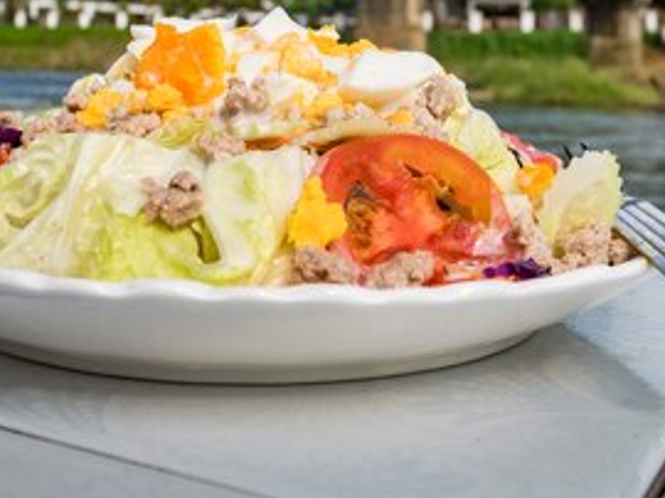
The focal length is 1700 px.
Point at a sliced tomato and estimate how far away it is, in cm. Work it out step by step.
Position in the image: (410, 195)
Endpoints: (321, 178), (503, 215)
Span in pixels = sqrt((503 - 321)**2 + (215 - 178)**2) = 186 px
Real span ~ 5.8 cm
Depth = focal length * real span / span in pixels = 1700 * 5.8 / 186 = 53.0 cm
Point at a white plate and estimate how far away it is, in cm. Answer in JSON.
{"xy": [235, 321], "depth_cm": 47.4}
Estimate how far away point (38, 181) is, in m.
0.558
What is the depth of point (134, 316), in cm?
47.8
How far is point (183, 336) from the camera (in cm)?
48.4
